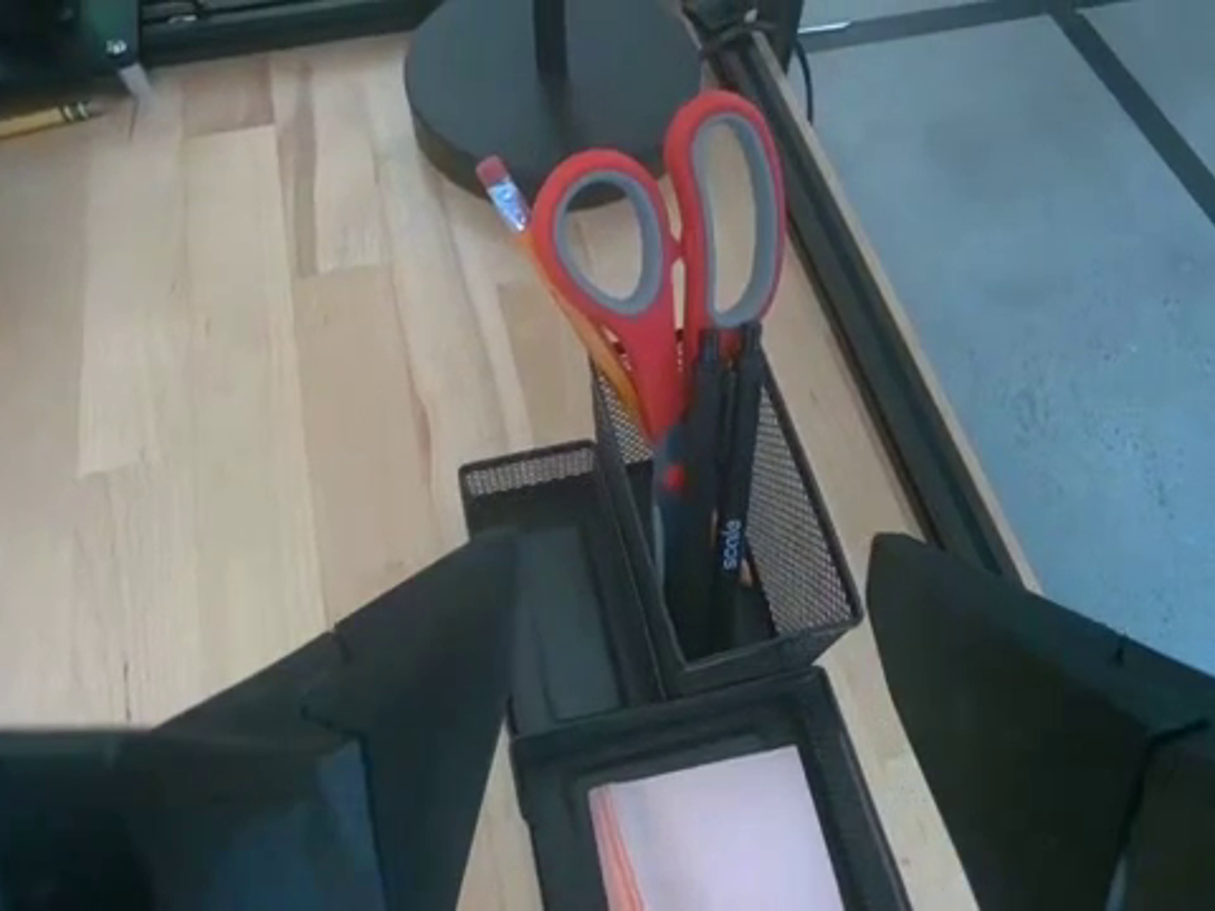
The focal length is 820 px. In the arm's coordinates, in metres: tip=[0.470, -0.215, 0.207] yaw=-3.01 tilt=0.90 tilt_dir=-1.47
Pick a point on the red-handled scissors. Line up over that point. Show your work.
Red-handled scissors: pixel (636, 315)
Spot straight below the gripper: (630, 812)
Error right in the image ≈ -0.002 m
Error up in the image ≈ 0.114 m
Image right, in the arm's axes = (cos(yaw), sin(yaw)) = (cos(-3.01), sin(-3.01)) = (-0.991, -0.131)
Image up, in the arm's axes = (-sin(yaw), cos(yaw)) = (0.131, -0.991)
Move = error right * image right + error up * image up = -0.002 * (-0.991, -0.131) + 0.114 * (0.131, -0.991) = (0.017, -0.113) m
Target = tip + move = (0.470, -0.215) + (0.017, -0.113) = (0.487, -0.328) m
Distance to move = sqrt(0.017^2 + (-0.113)^2) = 0.114 m
Already lined up (within 0.02 m)? 0.114 >= 0.02, so no
